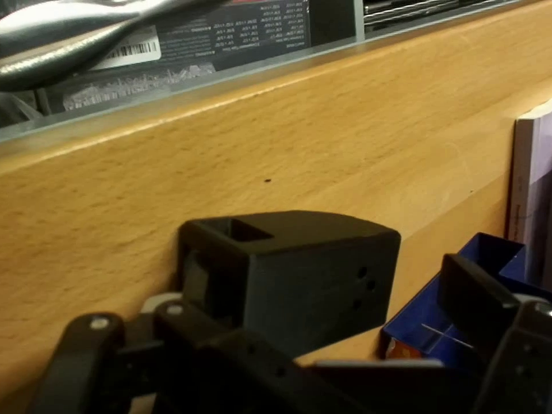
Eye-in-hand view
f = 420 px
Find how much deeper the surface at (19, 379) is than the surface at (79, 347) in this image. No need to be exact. 0.04 m
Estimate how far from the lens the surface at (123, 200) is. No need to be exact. 0.14 m
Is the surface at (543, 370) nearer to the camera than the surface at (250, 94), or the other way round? the surface at (543, 370)
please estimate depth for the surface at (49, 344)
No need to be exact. 0.14 m
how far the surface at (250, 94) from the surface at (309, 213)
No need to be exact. 0.06 m
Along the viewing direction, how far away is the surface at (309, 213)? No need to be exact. 0.20 m
